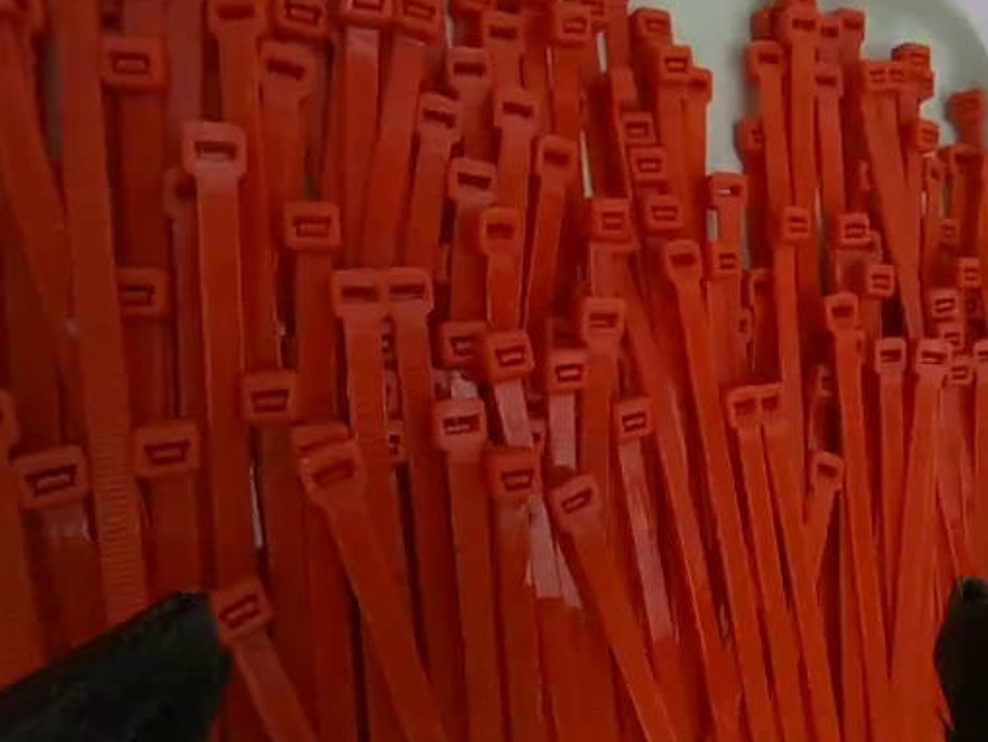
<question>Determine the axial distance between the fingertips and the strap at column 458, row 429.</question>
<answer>44 millimetres.</answer>
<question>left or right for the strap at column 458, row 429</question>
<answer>The answer is left.</answer>
